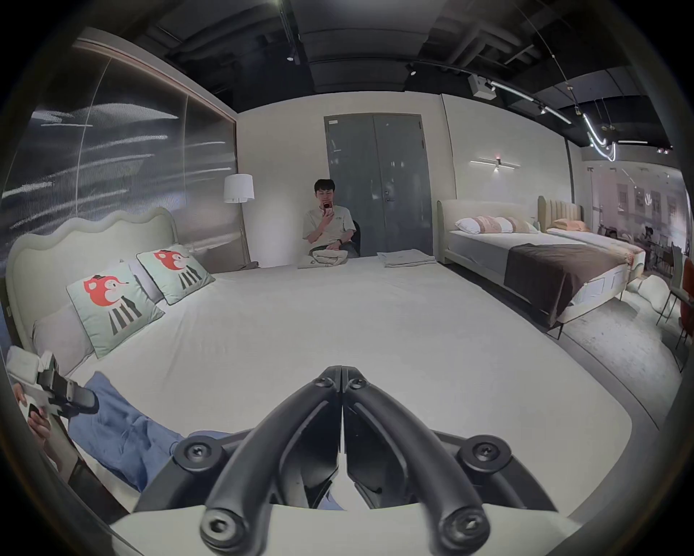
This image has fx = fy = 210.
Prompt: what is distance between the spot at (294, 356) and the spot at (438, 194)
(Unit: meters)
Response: About 3.09m

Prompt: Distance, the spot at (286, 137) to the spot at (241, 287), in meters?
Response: About 2.57m

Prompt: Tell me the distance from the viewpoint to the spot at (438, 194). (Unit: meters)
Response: About 2.72m

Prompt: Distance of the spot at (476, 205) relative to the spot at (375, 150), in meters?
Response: About 1.68m

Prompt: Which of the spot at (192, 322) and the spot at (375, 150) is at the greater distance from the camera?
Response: The spot at (375, 150)

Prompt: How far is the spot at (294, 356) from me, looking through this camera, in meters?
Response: About 0.45m

